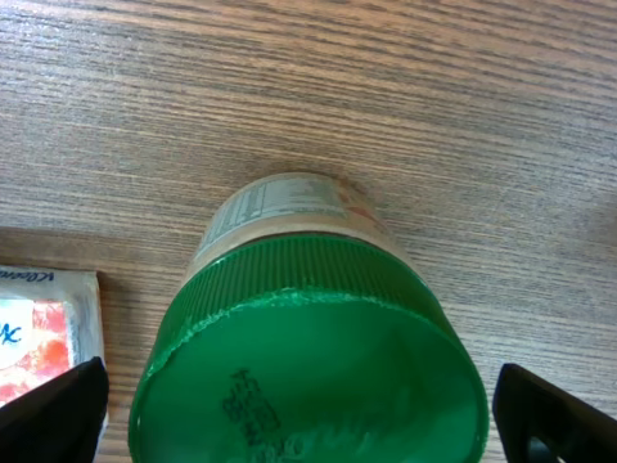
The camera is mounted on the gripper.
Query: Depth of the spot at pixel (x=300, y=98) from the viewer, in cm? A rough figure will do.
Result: 13 cm.
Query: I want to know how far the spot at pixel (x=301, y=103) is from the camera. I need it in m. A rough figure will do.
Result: 0.13 m.
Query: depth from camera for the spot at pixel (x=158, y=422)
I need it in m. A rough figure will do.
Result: 0.07 m.
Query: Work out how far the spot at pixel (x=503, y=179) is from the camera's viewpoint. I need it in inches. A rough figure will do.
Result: 6 in.
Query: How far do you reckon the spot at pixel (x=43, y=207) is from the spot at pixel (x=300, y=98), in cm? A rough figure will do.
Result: 10 cm.
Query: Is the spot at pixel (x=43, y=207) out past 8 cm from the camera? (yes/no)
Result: Yes.
